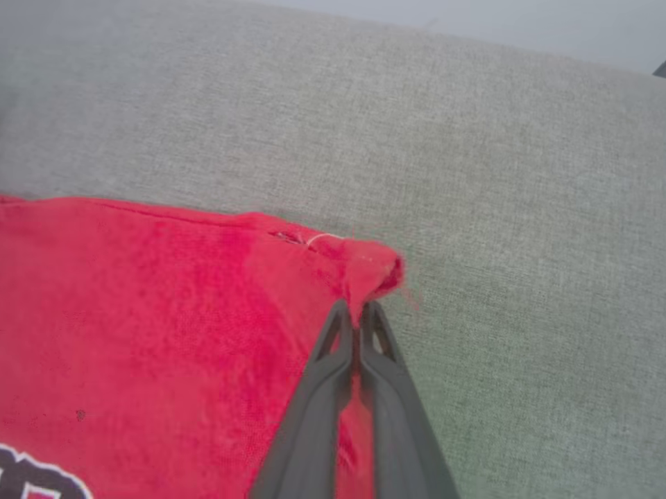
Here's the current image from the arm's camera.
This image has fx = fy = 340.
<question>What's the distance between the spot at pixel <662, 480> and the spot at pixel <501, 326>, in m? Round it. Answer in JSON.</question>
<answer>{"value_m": 0.10}</answer>
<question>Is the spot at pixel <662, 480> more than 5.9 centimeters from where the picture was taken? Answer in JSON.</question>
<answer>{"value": true}</answer>
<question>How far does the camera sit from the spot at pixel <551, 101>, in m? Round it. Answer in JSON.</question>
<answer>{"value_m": 0.21}</answer>
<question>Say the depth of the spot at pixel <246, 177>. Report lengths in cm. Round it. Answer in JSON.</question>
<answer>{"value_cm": 20}</answer>
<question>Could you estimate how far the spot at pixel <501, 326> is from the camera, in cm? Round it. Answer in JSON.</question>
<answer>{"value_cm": 17}</answer>
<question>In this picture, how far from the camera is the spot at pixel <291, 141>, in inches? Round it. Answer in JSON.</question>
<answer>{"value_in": 8}</answer>
